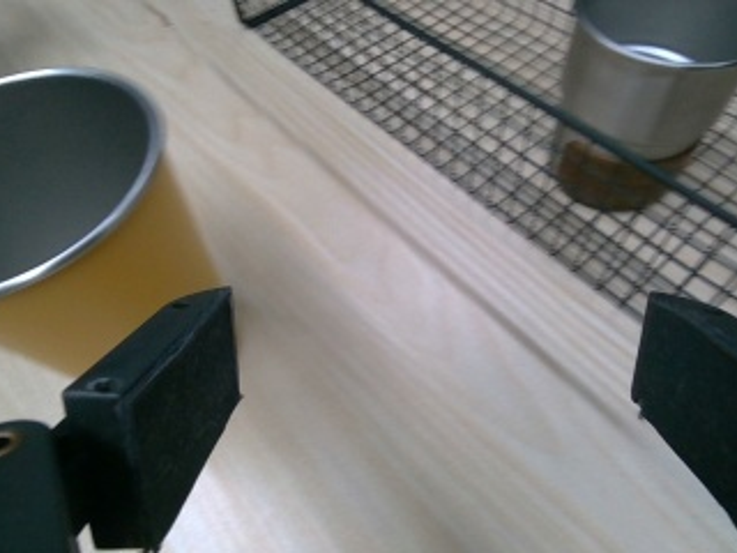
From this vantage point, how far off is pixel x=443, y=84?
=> around 12.3 in
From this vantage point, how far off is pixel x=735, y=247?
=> around 9.0 in
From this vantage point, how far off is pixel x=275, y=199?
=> around 10.8 in
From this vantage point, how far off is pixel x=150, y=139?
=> around 5.4 in
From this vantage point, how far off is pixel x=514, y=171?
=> around 10.6 in
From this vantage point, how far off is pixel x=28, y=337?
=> around 5.3 in
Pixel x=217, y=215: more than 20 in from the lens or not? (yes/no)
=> no
